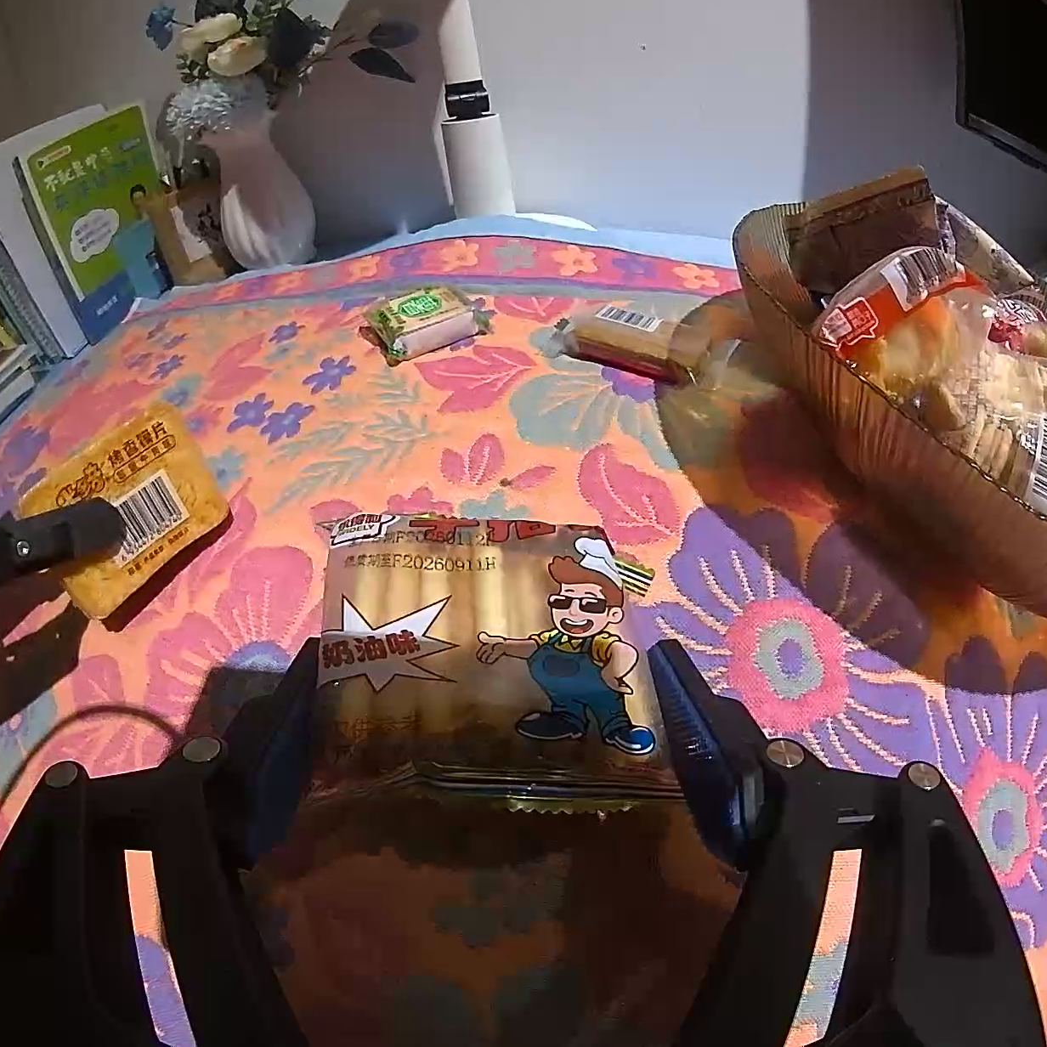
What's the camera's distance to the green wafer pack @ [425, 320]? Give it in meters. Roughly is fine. 0.26 m
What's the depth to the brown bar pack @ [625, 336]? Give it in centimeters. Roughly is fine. 23 cm
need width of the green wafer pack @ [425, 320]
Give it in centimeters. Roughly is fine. 6 cm
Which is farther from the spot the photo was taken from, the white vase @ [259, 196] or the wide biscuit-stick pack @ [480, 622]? the white vase
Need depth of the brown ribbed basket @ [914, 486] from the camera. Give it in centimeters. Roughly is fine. 10 cm
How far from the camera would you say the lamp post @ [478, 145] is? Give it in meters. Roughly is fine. 0.32 m
